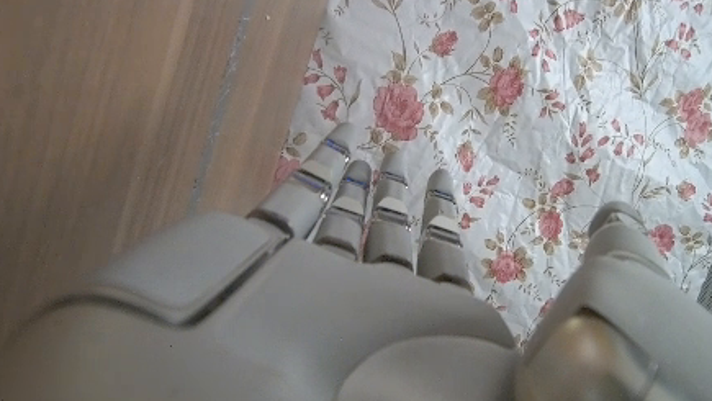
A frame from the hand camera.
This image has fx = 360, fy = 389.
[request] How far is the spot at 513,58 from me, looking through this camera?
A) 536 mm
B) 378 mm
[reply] A
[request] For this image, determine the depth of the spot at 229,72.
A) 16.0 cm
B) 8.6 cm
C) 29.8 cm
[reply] C
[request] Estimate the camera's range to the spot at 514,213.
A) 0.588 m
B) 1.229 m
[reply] A
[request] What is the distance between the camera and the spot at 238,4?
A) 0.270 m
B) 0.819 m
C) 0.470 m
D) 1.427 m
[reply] A
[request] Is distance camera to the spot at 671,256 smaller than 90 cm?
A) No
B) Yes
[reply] B
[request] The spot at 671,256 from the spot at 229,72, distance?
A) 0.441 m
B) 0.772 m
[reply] B
